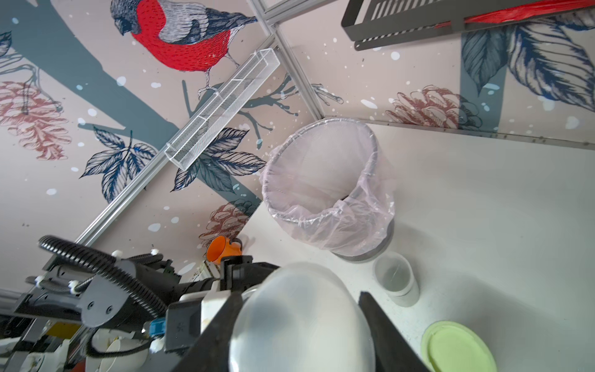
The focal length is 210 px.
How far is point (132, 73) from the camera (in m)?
0.562
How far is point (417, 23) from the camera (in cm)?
32.8
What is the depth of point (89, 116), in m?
0.532
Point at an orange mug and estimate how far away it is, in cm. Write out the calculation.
Pixel: (224, 247)
Opposite edges: (206, 255), (240, 241)
Apparent size = √((240 − 206)² + (255 − 241)²) = 37 px
Physical size ≈ 12.1 cm
Depth = focal length × physical size / apparent size = 210 × 12.1 / 37 = 68.7 cm
